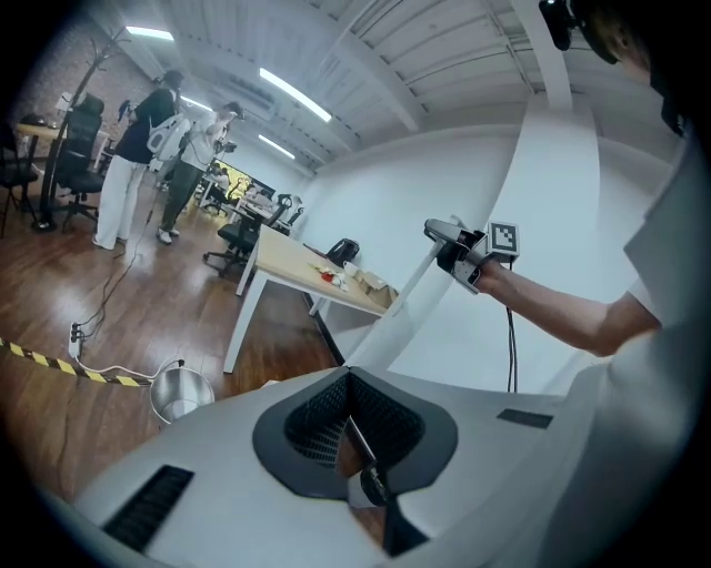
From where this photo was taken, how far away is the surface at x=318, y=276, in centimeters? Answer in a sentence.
The distance from the camera to the surface at x=318, y=276 is 91.4cm.
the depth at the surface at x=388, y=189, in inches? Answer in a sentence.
The surface at x=388, y=189 appears at a camera distance of 71.7in.
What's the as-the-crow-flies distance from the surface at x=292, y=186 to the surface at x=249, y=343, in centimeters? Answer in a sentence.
The surface at x=292, y=186 and the surface at x=249, y=343 are 487.1cm apart.
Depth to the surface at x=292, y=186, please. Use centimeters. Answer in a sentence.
The range from the camera to the surface at x=292, y=186 is 455.1cm.
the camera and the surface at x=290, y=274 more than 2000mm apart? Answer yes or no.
no
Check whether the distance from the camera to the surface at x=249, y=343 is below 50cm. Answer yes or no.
no
